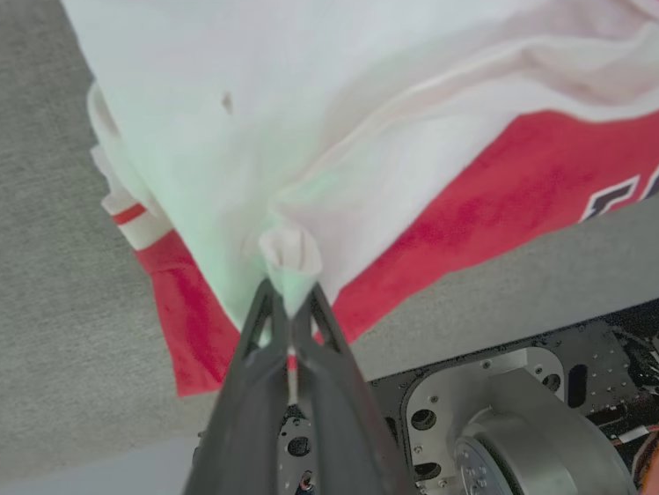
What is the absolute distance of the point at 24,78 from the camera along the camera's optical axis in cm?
11.3

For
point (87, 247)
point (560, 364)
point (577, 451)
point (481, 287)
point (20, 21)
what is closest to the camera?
point (20, 21)

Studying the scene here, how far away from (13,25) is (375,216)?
116mm

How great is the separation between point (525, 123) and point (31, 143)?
0.501 ft

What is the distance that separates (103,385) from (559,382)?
436 mm

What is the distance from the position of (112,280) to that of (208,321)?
0.118 ft

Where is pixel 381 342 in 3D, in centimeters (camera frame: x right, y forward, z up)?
(2.1, 18.3, -3.8)

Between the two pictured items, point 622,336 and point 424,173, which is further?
point 622,336

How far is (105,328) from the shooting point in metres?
0.152

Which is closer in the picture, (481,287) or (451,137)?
(451,137)

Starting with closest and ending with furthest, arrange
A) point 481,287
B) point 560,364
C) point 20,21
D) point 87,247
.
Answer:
point 20,21
point 87,247
point 481,287
point 560,364

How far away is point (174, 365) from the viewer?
0.512 feet

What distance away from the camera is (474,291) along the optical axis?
17.9 centimetres

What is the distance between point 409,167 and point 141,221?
0.273 feet

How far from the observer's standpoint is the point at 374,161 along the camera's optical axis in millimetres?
125

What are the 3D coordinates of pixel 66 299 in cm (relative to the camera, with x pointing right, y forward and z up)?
(-9.2, 14.4, -1.8)

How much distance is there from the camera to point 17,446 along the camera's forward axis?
0.173 metres

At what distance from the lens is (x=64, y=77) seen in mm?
115

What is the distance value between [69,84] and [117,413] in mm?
130

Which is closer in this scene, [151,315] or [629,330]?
[151,315]

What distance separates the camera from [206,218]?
115 mm

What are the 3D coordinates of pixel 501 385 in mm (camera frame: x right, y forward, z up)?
(159, 426, -128)

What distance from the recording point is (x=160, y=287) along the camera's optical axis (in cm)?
14.3
